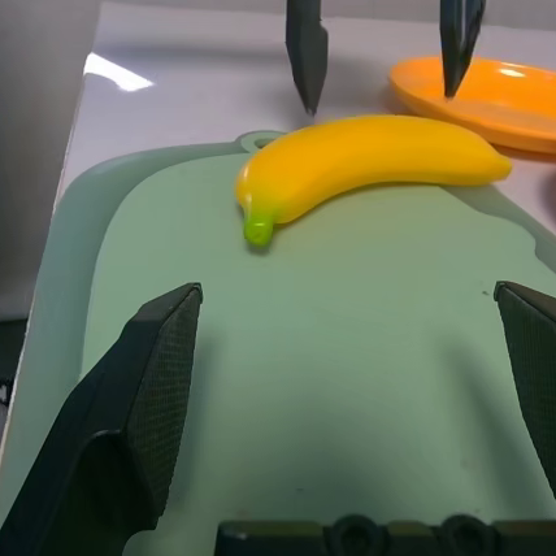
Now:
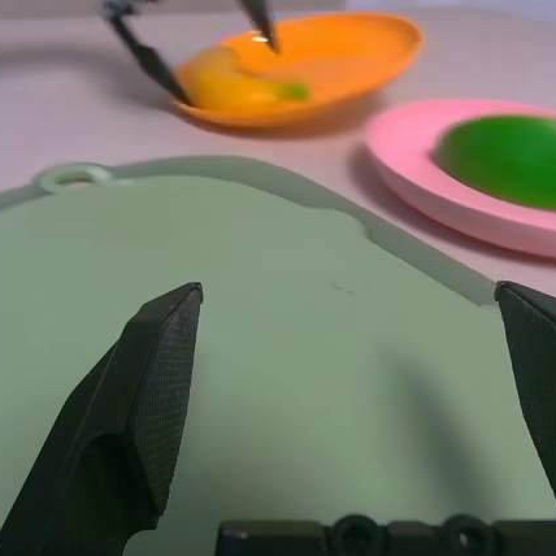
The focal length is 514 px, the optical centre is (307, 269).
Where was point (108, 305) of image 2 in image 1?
[263, 252]
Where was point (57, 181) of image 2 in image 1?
[257, 143]
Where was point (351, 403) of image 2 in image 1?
[462, 404]
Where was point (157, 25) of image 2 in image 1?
[387, 29]
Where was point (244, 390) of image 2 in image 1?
[359, 357]
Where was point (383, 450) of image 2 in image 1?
[481, 459]
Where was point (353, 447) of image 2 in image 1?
[450, 445]
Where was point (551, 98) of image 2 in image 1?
out of view
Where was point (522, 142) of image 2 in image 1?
out of view
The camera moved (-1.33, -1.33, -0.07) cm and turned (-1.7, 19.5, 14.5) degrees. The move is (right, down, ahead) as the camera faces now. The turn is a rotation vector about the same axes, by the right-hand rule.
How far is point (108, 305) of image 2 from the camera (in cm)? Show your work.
Same point in image 1: (263, 252)
Lens distortion: small
Without the rotation = (263, 252) rotated by (1.7, -19.5, -14.5) degrees = (70, 271)
Disparity in x = 70 - 108 = -38 px
Pixels from centre = 70 - 307 = -237 px
Depth = (focal length × move right - pixels from centre × move ahead) / disparity = (514 × (-1.33) - (-237) × (-0.07)) / (-38) = (-683.62 - 16.59) / (-38) = -700.21 / (-38) = 18.4 cm
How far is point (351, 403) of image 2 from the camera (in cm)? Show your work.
Same point in image 1: (462, 404)
Lens distortion: small
Without the rotation = (462, 404) rotated by (1.7, -19.5, -14.5) degrees = (309, 362)
Disparity in x = 309 - 351 = -42 px
Pixels from centre = 309 - 307 = 2 px
Depth = (focal length × move right - pixels from centre × move ahead) / disparity = (514 × (-1.33) - 2 × (-0.07)) / (-42) = (-683.62 - (-0.14)) / (-42) = -683.48 / (-42) = 16.3 cm
